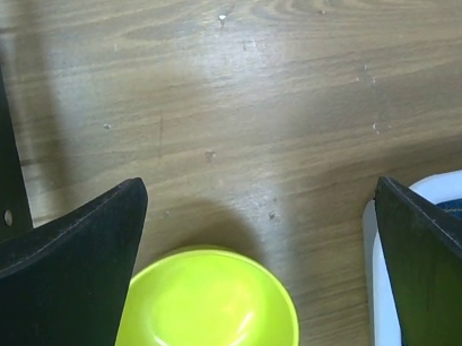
Straight-line range from the fingertips to the lime green bowl @ x=209, y=329: 7.5 inches.
